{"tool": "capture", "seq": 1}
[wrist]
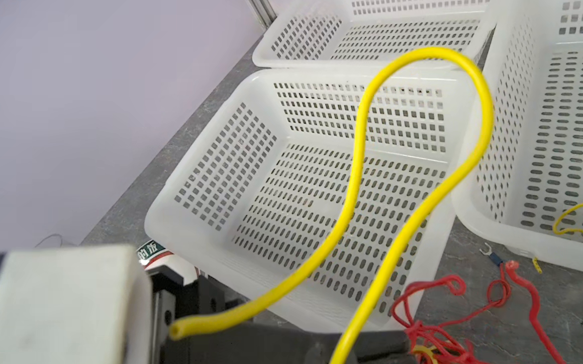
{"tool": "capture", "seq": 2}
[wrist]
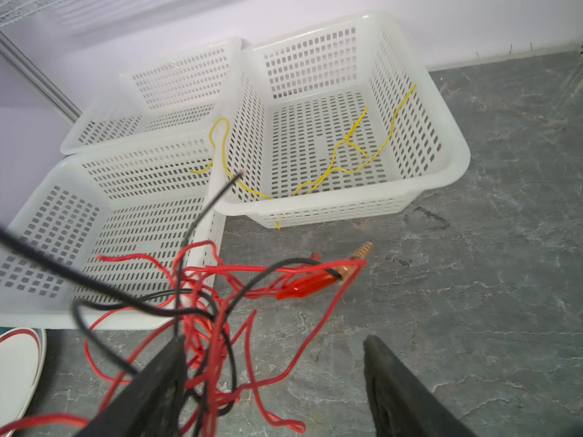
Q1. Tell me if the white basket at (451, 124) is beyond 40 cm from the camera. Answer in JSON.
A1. {"result": false}

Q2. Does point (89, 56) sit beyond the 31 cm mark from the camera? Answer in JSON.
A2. {"result": true}

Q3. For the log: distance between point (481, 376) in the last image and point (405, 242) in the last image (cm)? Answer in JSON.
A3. {"result_cm": 13.3}

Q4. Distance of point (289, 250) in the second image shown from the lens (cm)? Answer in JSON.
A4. {"result_cm": 34.0}

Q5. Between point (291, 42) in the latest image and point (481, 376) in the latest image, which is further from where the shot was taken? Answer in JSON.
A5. {"result": "point (291, 42) in the latest image"}

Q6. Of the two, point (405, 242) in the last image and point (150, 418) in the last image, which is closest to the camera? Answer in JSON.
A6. {"result": "point (150, 418) in the last image"}

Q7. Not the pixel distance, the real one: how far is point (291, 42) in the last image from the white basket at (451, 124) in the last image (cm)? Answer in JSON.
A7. {"result_cm": 31.4}

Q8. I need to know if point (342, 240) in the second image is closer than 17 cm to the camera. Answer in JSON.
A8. {"result": false}

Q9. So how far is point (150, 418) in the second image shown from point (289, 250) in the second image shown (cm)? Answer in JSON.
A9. {"result_cm": 27.2}

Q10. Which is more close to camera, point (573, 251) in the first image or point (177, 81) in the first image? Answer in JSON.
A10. {"result": "point (573, 251) in the first image"}

